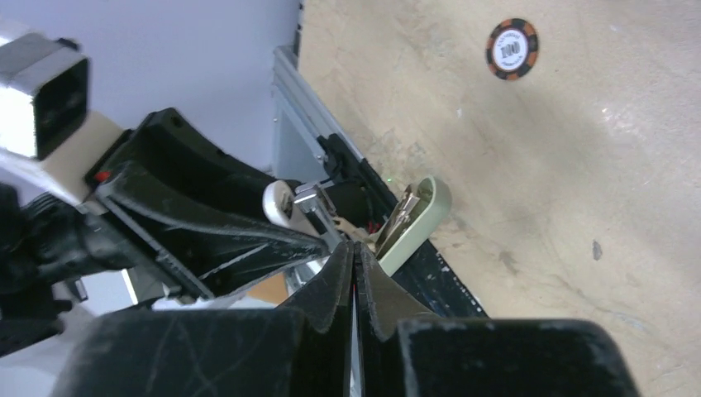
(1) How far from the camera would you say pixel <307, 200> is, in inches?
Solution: about 8.6 in
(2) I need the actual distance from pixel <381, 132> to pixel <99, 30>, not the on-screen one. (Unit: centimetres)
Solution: about 36.2 cm
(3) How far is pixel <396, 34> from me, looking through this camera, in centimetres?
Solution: about 34.0 cm
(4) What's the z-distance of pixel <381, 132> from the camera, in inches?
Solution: about 16.1 in
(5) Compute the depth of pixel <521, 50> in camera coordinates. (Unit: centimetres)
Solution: about 24.1 cm
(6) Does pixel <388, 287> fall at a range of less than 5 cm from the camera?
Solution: no
